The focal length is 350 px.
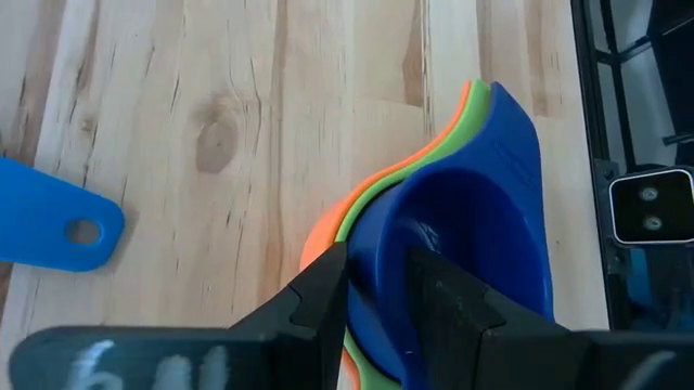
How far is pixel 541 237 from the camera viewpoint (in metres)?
0.122

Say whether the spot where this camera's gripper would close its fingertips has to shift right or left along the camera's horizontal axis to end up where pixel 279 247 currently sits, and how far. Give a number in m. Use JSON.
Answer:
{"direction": "left", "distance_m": 0.043}

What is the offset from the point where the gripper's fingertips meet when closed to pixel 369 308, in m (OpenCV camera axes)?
(-0.004, 0.012, -0.010)

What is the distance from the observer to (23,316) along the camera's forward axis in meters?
0.126

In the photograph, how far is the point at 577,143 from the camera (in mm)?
250

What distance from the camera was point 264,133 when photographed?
0.170 m

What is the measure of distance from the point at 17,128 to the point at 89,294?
2.77 inches

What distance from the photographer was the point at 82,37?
149 millimetres

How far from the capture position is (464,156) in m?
0.119

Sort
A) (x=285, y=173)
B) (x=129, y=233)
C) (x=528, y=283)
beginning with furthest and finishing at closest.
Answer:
(x=285, y=173), (x=129, y=233), (x=528, y=283)

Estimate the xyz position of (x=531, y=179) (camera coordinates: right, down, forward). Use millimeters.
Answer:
(67, -7, 128)

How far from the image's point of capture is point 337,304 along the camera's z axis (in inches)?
2.98

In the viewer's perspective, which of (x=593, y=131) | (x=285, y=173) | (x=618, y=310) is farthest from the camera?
(x=593, y=131)

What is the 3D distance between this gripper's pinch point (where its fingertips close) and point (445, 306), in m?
0.037

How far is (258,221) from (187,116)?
0.189ft

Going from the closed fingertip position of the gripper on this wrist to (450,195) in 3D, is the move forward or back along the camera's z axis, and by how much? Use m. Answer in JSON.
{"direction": "forward", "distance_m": 0.018}

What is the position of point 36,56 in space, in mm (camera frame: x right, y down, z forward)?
(-127, -57, 142)

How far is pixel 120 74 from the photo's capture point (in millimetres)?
152

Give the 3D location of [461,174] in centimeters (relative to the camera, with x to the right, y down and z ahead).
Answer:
(3.8, -0.8, 11.9)

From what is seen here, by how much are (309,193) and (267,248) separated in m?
0.033

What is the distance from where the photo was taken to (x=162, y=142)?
15.3cm

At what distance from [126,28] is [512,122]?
0.558 feet

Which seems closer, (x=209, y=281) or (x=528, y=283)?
(x=528, y=283)

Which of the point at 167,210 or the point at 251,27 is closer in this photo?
the point at 167,210

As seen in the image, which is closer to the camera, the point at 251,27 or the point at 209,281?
the point at 209,281

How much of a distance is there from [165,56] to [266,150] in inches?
2.42

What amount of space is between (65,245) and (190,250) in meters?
0.043
